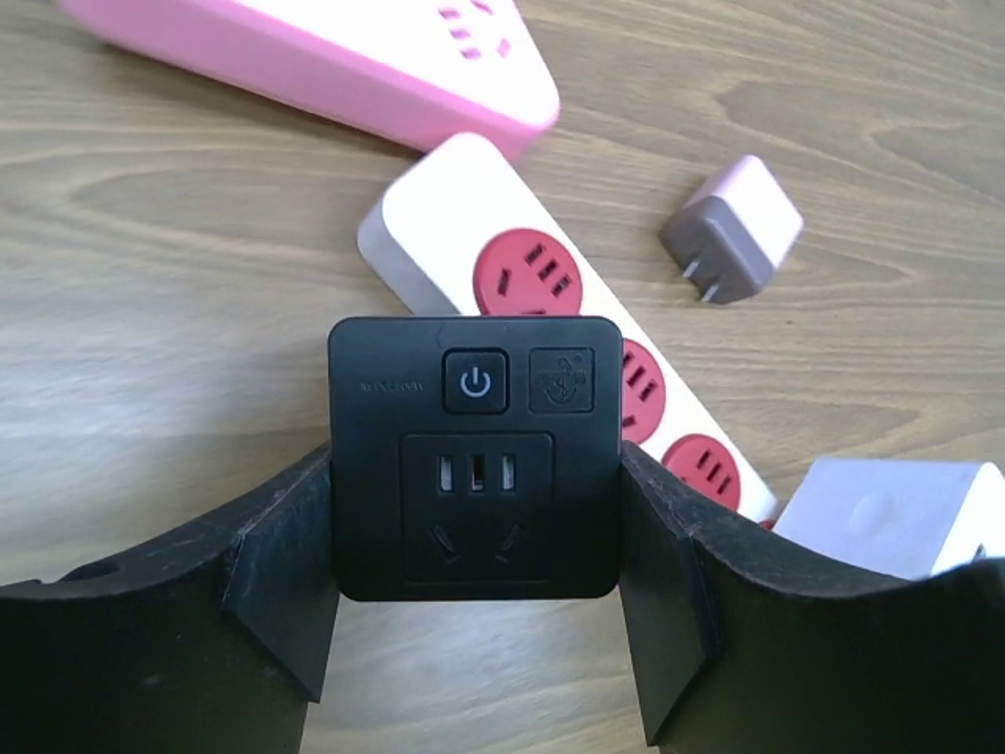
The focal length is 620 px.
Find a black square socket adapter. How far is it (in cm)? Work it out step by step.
Pixel: (476, 424)
Edges: (332, 459), (619, 459)
Span in the image = 619 − 332 = 287 px
Actual span ≈ 5.8 cm
Depth = focal length × actual span / span in the image = 620 × 5.8 / 287 = 12.5 cm
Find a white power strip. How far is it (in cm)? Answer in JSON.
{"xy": [462, 203], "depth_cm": 17.6}
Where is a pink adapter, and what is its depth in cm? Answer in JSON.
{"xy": [410, 71], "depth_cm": 16.8}
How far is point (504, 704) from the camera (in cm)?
20.1
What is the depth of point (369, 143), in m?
0.199
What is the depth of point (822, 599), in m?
0.049
